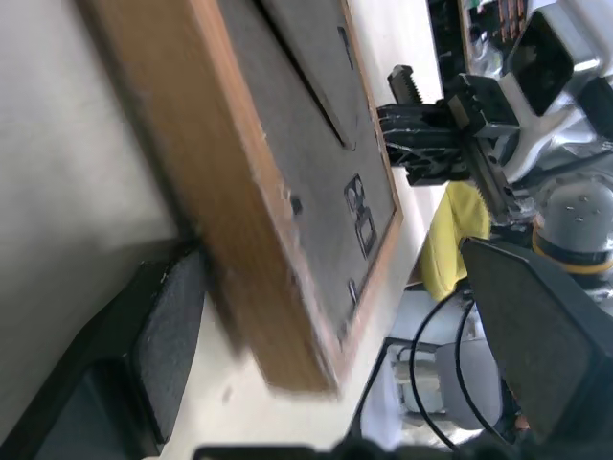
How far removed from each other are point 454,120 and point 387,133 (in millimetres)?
44

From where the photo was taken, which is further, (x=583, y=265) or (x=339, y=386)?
(x=583, y=265)

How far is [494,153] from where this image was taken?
20.5 cm

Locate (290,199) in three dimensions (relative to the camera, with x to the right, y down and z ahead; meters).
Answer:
(-0.004, -0.008, 0.093)

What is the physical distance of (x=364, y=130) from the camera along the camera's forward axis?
169mm

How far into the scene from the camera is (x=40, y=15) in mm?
72

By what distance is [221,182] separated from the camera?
8.4 cm

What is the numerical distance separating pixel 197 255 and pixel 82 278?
24mm

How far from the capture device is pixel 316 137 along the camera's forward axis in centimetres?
11.9

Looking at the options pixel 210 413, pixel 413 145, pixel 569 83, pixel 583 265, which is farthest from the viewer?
pixel 583 265

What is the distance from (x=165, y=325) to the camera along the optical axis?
0.231ft

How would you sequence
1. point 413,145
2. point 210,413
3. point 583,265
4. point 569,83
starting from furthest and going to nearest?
point 583,265
point 413,145
point 569,83
point 210,413

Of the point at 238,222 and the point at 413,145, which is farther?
the point at 413,145

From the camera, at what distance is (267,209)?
83 millimetres

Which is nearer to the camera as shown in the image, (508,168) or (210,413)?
(210,413)

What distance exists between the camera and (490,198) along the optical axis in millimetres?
196

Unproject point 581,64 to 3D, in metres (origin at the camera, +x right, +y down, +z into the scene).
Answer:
(0.122, -0.074, 0.164)

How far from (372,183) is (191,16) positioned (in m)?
0.111

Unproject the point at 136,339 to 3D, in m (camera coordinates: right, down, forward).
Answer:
(-0.028, 0.018, 0.061)

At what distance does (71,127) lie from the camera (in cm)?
7.6

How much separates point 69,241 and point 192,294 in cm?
2.7

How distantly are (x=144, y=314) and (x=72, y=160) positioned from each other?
0.036 m

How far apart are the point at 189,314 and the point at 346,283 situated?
0.056m
